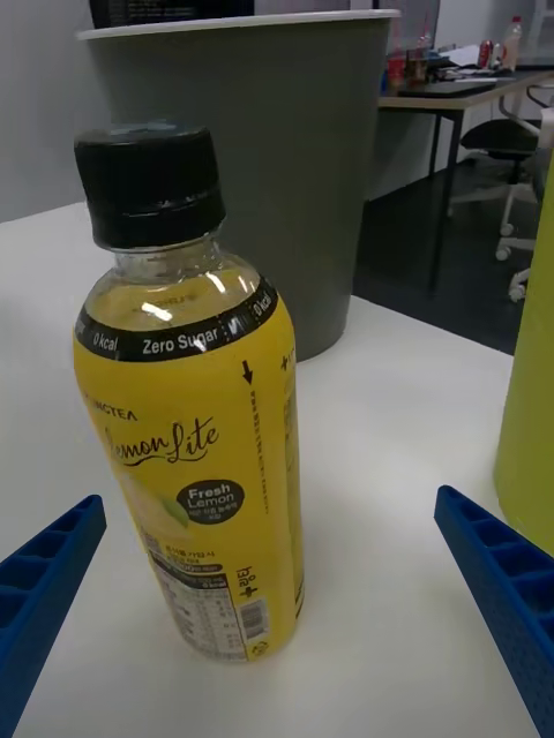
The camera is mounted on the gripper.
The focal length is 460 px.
I'd like the distance from the camera to the gray bin at pixel (264,173). Around 0.270 meters.
I'd like the distance from the camera to the spot at pixel (501,457). Around 0.250 meters.
I'd like the distance from the camera to the bottle at pixel (191,461). Around 0.121 meters.
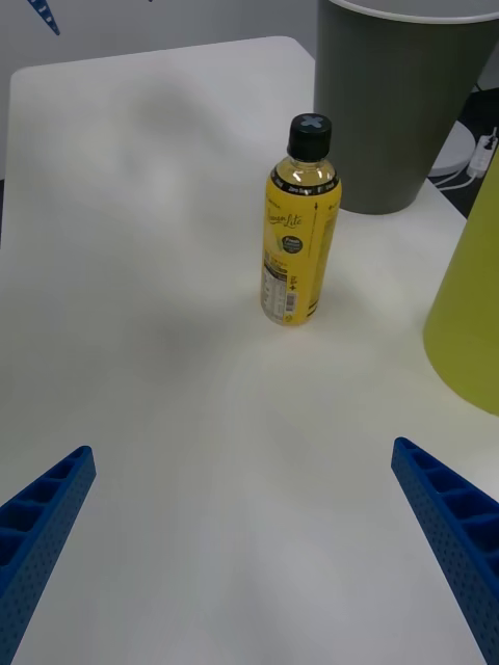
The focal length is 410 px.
I'd like the distance from the camera to the plastic bottle at pixel (299,225). Around 0.334 meters.
I'd like the distance from the camera to the green bin at pixel (471,323). Around 0.343 meters.
I'd like the distance from the camera to the gray bin at pixel (399,105). Around 0.422 meters.
